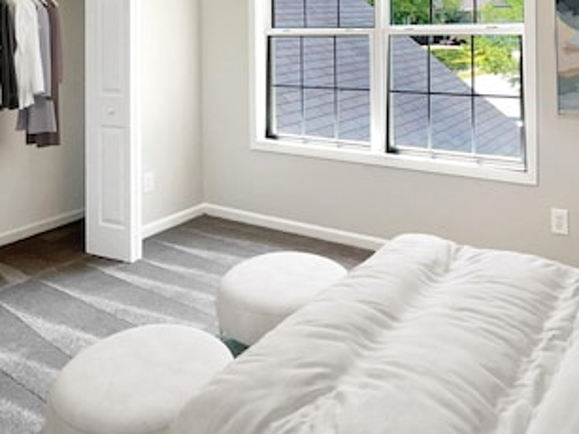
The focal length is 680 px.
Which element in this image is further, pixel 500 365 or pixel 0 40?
pixel 0 40

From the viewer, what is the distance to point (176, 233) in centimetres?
508

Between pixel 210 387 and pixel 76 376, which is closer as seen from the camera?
pixel 210 387

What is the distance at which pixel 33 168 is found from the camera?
200 inches

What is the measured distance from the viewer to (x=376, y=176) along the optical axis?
4410 mm

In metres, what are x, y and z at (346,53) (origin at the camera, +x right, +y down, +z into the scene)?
(0.39, -1.11, 4.53)

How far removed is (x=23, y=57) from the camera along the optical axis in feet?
13.9

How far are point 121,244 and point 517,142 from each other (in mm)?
2565

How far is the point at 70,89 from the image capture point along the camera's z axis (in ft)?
17.3

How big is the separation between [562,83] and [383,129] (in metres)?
1.27

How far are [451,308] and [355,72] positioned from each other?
284 centimetres

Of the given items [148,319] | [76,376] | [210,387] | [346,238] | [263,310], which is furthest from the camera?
[346,238]

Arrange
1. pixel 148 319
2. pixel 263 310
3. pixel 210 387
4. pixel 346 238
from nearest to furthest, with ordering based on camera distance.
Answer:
pixel 210 387 < pixel 263 310 < pixel 148 319 < pixel 346 238

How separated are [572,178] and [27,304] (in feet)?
9.90

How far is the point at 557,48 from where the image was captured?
11.2 ft

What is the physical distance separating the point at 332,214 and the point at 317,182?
0.82 ft

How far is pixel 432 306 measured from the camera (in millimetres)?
2005

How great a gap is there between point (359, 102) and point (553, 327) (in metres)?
2.85

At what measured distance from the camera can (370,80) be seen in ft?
14.4

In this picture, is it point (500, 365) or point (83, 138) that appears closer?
point (500, 365)

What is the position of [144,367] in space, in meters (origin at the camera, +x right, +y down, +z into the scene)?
(-0.45, 0.46, 2.23)

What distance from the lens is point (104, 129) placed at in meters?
4.52

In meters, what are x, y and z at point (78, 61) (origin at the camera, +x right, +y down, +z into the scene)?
(-1.59, -1.19, 5.27)
